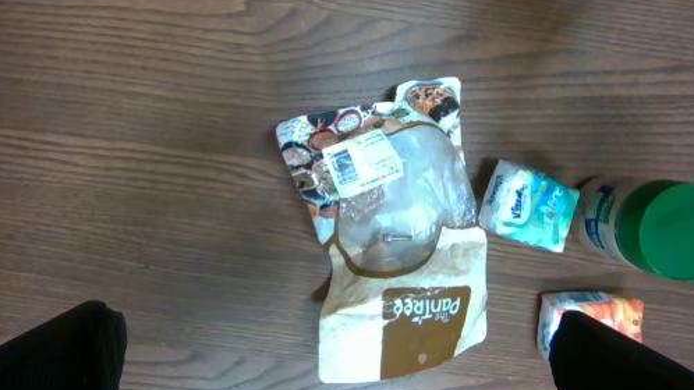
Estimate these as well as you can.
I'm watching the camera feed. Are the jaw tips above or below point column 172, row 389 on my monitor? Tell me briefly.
The jaw tips appear above point column 172, row 389 in the picture.
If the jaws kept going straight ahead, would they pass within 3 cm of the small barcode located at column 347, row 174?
no
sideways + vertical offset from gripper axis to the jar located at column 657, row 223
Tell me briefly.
Move the gripper 21.1 cm right and 8.9 cm down.
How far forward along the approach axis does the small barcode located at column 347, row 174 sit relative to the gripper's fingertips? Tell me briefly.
I'd say 21.1 cm.
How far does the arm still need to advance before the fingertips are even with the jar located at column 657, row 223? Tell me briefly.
Roughly 17.8 cm.
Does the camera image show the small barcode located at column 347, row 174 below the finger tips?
No.
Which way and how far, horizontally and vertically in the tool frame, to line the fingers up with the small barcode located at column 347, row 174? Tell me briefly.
Move 0.9 cm right and 7.0 cm down.
